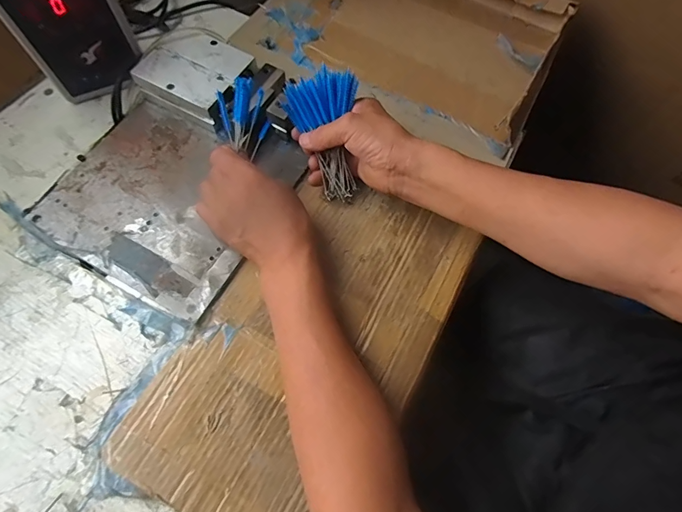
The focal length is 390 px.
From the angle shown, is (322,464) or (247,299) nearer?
(322,464)

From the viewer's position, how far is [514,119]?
47.4 centimetres

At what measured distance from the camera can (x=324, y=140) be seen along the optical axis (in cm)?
39.8

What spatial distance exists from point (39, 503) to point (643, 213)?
54.7 centimetres

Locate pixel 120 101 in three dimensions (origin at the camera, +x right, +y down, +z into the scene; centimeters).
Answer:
(-27.1, -19.1, 48.5)

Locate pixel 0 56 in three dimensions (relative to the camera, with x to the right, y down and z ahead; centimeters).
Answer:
(-43.2, -25.2, 49.9)

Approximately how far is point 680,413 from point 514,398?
0.488 ft

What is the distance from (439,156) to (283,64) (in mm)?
295

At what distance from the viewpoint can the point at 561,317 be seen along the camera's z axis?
1.575 ft

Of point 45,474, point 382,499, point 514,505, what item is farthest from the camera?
point 514,505

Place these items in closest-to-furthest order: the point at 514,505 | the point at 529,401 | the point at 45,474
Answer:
the point at 45,474
the point at 514,505
the point at 529,401

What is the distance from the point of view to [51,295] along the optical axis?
401mm

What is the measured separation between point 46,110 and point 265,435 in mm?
480

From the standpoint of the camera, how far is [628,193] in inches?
12.91

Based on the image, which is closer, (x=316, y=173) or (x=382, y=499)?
(x=382, y=499)

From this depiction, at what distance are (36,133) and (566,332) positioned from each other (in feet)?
2.26

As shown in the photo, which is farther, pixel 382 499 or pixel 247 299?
pixel 247 299

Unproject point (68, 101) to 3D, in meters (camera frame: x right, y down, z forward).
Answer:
(-0.346, -0.196, 0.500)

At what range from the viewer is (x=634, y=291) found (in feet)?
1.08

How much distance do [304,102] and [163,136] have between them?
187mm

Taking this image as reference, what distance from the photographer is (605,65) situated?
692mm

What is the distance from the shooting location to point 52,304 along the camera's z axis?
0.40m

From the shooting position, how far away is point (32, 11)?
397mm
